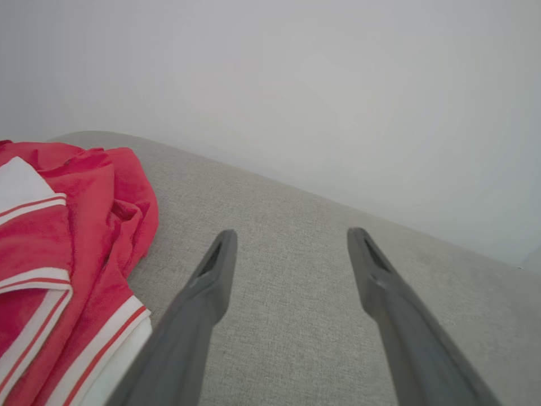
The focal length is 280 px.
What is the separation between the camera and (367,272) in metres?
0.080

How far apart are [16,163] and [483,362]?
1.690 feet

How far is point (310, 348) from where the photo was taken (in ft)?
0.767

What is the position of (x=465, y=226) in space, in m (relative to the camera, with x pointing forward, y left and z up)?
(0.651, -0.483, -0.059)

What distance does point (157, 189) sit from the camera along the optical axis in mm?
358

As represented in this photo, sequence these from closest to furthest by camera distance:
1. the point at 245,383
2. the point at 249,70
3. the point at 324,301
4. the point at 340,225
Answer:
the point at 245,383
the point at 324,301
the point at 340,225
the point at 249,70

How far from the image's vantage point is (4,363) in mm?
164

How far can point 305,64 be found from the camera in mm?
517

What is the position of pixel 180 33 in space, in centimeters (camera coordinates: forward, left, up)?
(51.8, 16.7, 31.5)

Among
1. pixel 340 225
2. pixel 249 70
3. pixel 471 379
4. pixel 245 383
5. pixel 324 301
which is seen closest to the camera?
pixel 471 379

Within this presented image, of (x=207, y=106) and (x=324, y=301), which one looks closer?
(x=324, y=301)

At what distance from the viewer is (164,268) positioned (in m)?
0.263

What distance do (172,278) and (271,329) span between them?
9.7cm

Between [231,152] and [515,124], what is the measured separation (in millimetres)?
601

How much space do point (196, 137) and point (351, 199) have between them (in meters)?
0.376

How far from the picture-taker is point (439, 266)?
383mm

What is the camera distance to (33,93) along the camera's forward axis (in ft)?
2.024

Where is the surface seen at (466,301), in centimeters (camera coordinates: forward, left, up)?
(33.2, -24.7, -12.6)

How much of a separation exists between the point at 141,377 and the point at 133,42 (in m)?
0.632

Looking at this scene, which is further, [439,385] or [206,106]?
[206,106]

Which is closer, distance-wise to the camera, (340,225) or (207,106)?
(340,225)

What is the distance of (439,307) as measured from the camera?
0.310 m

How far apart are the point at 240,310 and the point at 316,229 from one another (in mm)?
168
